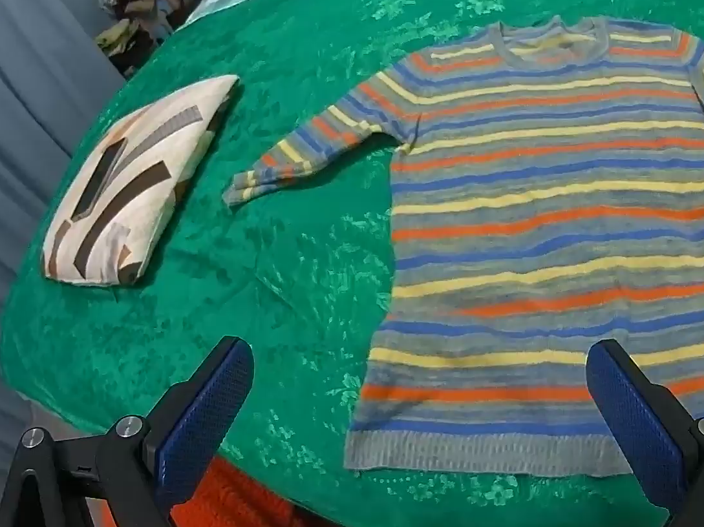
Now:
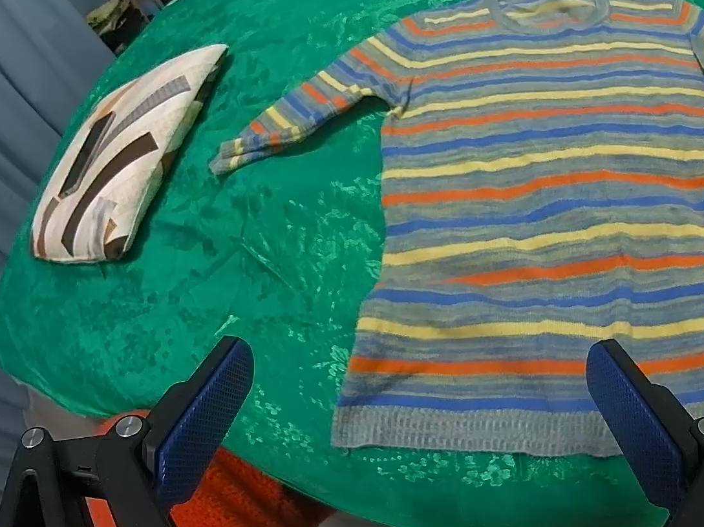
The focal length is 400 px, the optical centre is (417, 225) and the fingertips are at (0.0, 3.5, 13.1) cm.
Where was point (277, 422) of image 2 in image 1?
[291, 445]
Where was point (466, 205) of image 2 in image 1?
[472, 240]
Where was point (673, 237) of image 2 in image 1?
[669, 268]
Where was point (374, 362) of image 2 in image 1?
[385, 390]
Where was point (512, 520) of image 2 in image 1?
out of view
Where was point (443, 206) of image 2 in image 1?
[450, 241]
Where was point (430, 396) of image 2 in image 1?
[437, 422]
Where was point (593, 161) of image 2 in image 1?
[593, 197]
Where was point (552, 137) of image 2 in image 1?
[554, 173]
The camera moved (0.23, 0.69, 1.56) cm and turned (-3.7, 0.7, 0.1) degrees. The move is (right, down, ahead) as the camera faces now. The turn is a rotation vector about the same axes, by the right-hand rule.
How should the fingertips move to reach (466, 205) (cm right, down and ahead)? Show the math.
Same point in image 1: (472, 240)
Lens distortion: small
With the camera's turn undone = (472, 240) rotated by (3.7, -0.7, -0.1) degrees = (467, 214)
Parallax in y = 214 − 205 = 9 px, too small to triangulate
Estimated depth ≈ 30.4 cm
Right of the camera = (x − centre x) × depth ÷ focal length = (466 − 417) × 30.4 ÷ 400 = 3.7 cm
Down from the camera = (y − centre y) × depth ÷ focal length = (205 − 225) × 30.4 ÷ 400 = -1.5 cm
Offset = (right, down, depth) − fingertips = (3.7, -1.5, 30.4) − (0.0, 3.5, 13.1) = (3.7, -5.0, 17.3) cm
Between the fingers? no
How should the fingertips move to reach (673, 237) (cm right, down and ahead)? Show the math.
Same point in image 1: (669, 268)
Lens distortion: significant, but it mostly cancels in the depth
With the camera's turn undone = (669, 268) rotated by (3.7, -0.7, -0.1) degrees = (661, 241)
Parallax in x = 661 − 673 = -12 px
Pixels from centre = 661 − 417 = 244 px
Depth = (focal length × move right − pixels from centre × move ahead) ÷ parallax = (400 × 0.23 − 244 × 1.56) ÷ (-12) = (92 − 380.64) ÷ (-12) = -288.64 ÷ (-12) = 24.1 cm
Right of the camera ≈ 18.2 cm
Down from the camera ≈ 0.8 cm
Offset = (right, down, depth) − fingertips = (18.2, 0.8, 24.1) − (0.0, 3.5, 13.1) = (18.2, -2.7, 11.0) cm
Between the fingers? no
